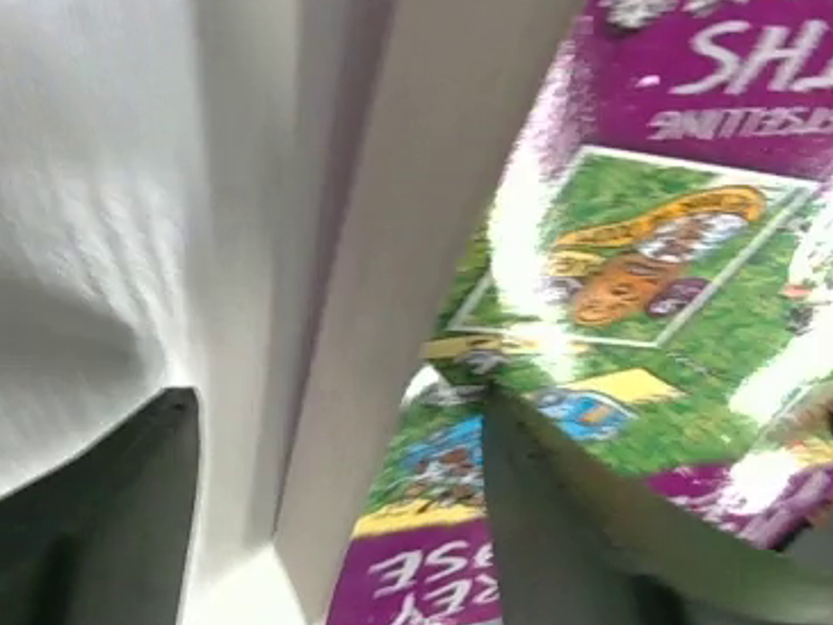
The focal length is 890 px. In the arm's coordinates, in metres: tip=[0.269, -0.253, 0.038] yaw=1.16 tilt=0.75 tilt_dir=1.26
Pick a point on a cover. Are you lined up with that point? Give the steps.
Cover: pixel (772, 201)
Where the gripper would land, going straight down: (244, 329)
Gap right in the picture ≈ 0.056 m
Gap up in the picture ≈ 0.035 m
Picture right, in the arm's axes = (cos(yaw), sin(yaw)) = (cos(1.16), sin(1.16)) = (0.399, 0.917)
Picture up, in the arm's axes = (-sin(yaw), cos(yaw)) = (-0.917, 0.399)
Move = gap right × picture right + gap up × picture up = 0.056 × (0.399, 0.917) + 0.035 × (-0.917, 0.399) = (-0.010, 0.065) m
New position = tip + move = (0.269, -0.253) + (-0.010, 0.065) = (0.259, -0.188) m
Length of the move = √((-0.010)² + 0.065²) = 0.066 m
Lined up (within 0.02 m)? 0.066 ≥ 0.02, so no
